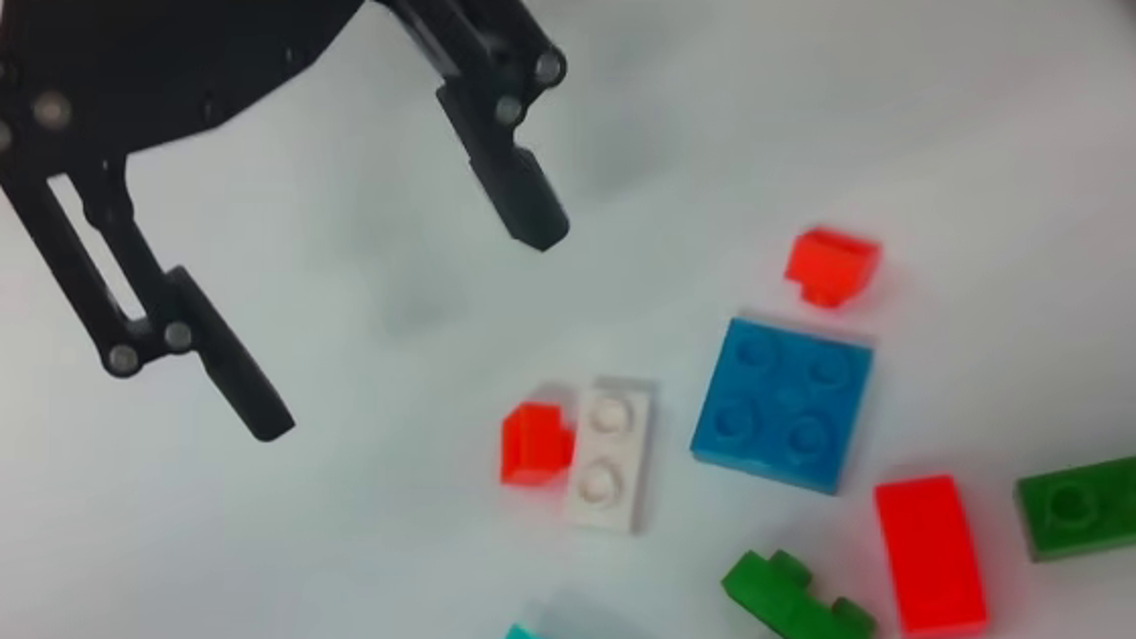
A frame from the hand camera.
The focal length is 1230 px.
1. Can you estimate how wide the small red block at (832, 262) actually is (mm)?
17 millimetres
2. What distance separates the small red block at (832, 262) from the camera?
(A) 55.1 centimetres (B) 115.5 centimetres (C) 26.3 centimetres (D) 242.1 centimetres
C
